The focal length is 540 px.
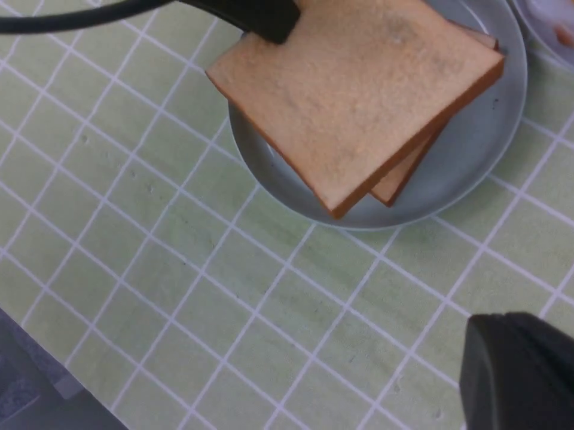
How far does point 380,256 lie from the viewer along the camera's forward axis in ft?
1.153

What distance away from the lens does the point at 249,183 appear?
15.04 inches

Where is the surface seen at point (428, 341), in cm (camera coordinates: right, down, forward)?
(8.8, 7.9, 33.6)

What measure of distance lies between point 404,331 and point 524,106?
0.153 meters

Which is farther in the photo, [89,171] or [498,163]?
[89,171]

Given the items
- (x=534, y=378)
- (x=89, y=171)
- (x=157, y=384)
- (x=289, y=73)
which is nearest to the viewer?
(x=534, y=378)

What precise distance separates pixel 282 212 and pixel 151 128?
12.3cm

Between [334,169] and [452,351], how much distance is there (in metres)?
0.135

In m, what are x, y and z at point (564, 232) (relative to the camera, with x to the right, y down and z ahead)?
(0.165, 0.011, 0.325)

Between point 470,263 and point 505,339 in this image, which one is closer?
point 505,339

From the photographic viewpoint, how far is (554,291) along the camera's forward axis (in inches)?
12.67

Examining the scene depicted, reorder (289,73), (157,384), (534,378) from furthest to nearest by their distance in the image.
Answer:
(157,384) → (289,73) → (534,378)

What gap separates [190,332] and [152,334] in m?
0.030

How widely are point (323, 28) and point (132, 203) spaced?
0.190 m

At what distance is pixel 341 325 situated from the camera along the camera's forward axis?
0.352 metres

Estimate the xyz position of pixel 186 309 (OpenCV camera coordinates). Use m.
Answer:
(-0.071, 0.067, 0.382)

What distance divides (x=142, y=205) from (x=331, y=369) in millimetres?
181

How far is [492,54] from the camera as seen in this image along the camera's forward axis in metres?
0.298

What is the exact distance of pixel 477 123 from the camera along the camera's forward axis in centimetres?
34.5

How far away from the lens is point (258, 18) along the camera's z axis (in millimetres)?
302

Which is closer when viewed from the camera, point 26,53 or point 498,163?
point 498,163

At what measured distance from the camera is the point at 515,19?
0.330 metres

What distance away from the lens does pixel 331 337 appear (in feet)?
1.156
